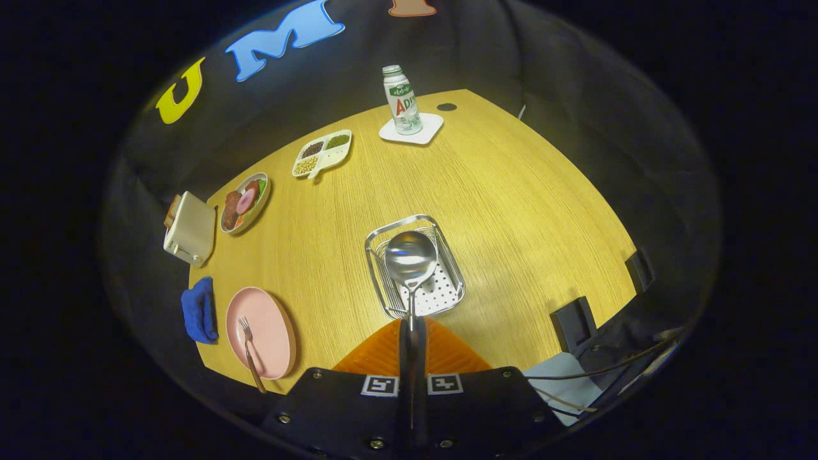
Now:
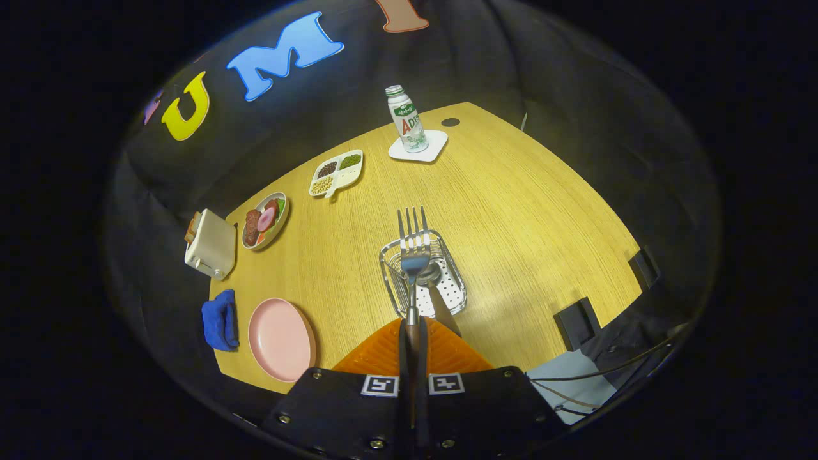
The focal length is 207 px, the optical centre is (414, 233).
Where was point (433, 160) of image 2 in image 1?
[427, 143]
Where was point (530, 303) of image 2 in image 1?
[526, 300]
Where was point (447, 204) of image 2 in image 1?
[440, 189]
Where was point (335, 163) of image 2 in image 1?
[321, 143]
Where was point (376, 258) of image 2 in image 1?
[360, 245]
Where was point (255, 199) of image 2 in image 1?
[237, 180]
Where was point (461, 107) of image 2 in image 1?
[459, 94]
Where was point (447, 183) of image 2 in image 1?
[440, 167]
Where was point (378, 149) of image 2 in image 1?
[368, 129]
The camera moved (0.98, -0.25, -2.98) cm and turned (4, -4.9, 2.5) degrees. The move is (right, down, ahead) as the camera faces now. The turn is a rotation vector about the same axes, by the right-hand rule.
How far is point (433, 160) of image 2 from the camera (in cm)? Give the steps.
Same point in image 1: (427, 143)
Lens distortion: too large to triangulate
Depth by eye ~ 44.2 cm
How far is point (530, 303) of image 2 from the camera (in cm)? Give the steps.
Same point in image 1: (526, 300)
Lens distortion: too large to triangulate
Depth by eye ~ 24.0 cm
